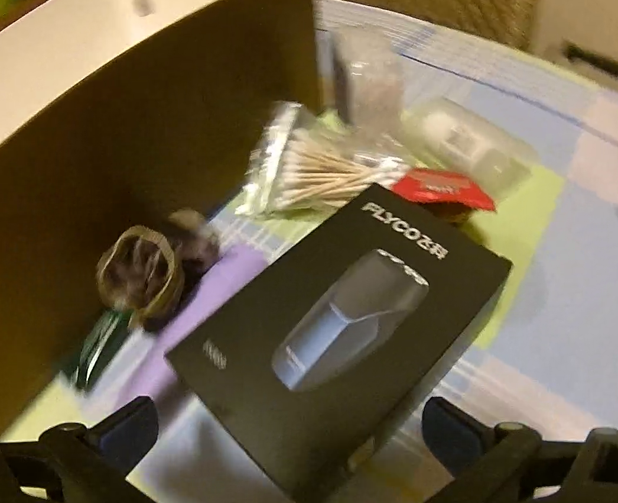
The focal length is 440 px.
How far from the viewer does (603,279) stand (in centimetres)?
21.2

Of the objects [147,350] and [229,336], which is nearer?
[229,336]

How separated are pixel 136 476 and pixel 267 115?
0.702ft

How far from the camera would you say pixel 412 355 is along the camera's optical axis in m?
0.151

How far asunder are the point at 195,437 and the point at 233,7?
0.214 meters

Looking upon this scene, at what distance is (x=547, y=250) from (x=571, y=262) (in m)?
0.016

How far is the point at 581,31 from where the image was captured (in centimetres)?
78.9

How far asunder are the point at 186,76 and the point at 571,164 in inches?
10.03

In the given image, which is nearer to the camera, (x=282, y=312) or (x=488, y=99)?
(x=282, y=312)

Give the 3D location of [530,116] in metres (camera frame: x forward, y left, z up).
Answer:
(0.302, -0.172, 0.108)

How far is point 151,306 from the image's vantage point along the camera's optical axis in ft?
0.627

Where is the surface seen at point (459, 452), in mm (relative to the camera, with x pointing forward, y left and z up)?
(101, -40, -51)

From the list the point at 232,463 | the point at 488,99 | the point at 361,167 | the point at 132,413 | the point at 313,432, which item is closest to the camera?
the point at 132,413

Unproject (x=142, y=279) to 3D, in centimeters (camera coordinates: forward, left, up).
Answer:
(19.3, 7.7, -1.2)

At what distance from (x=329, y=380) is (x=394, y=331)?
0.099ft

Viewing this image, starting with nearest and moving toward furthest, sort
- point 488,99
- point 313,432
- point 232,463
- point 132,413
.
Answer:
point 132,413, point 313,432, point 232,463, point 488,99

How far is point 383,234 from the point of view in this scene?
0.183 metres

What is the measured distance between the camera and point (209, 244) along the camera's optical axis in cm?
22.1

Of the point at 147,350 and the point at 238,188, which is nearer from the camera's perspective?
the point at 147,350

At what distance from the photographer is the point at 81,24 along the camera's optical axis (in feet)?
1.183

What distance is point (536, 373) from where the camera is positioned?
18.6 centimetres

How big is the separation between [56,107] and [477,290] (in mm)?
189

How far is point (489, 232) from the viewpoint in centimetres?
23.8
